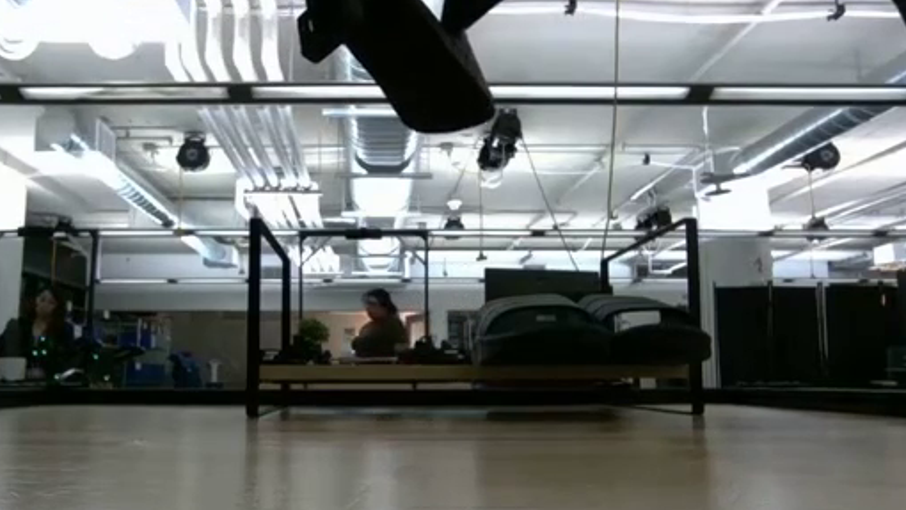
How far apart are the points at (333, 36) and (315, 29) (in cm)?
1.4
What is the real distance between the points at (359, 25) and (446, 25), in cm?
22.1
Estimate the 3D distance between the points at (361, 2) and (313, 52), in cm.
5.3
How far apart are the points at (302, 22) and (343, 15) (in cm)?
4.0
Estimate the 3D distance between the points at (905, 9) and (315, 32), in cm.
43.5
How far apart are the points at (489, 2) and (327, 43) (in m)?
0.252
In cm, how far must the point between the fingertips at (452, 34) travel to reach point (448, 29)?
1.6
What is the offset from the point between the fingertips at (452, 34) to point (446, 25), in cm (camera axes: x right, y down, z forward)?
-0.8, -0.2, -1.6
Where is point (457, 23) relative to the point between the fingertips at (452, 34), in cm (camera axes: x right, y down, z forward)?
0.2, 0.2, -2.7
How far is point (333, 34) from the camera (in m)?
0.446
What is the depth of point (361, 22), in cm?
44.0
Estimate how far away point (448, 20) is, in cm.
61.8
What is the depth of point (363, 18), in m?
0.437
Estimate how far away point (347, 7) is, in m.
0.429
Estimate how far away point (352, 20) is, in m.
0.437
